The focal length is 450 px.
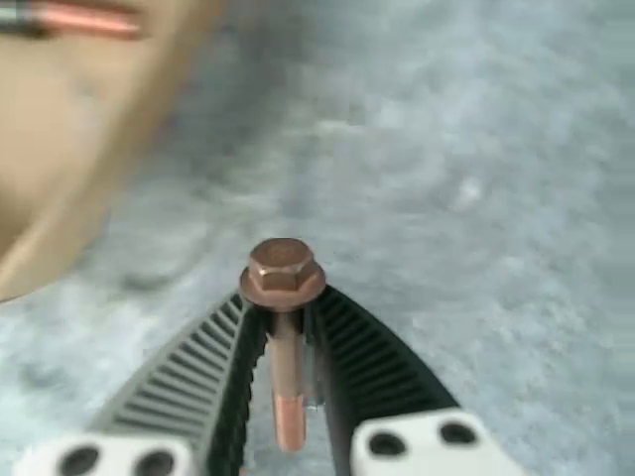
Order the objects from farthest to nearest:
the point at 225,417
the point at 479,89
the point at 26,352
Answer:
the point at 26,352 → the point at 479,89 → the point at 225,417

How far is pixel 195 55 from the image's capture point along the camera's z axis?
15.8cm

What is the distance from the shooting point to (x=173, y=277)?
169 millimetres

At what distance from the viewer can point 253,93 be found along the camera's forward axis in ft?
0.526

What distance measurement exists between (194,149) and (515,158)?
114 millimetres

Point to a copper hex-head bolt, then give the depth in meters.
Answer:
(284,276), 0.105 meters

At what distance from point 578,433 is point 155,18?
21.3cm

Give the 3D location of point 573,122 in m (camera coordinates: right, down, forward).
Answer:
(0.087, -0.040, 0.152)

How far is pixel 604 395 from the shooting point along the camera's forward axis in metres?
0.162

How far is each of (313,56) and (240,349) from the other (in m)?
0.107

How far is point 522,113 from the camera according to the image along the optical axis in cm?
15.3

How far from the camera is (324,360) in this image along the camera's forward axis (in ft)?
0.317

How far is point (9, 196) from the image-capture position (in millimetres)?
173

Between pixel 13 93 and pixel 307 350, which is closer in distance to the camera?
pixel 307 350

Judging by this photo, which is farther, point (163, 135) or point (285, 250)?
point (163, 135)

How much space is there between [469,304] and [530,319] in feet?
0.072

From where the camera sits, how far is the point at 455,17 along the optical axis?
15.1 centimetres

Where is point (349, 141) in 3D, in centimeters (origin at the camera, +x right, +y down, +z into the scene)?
(1.1, -3.5, 15.8)
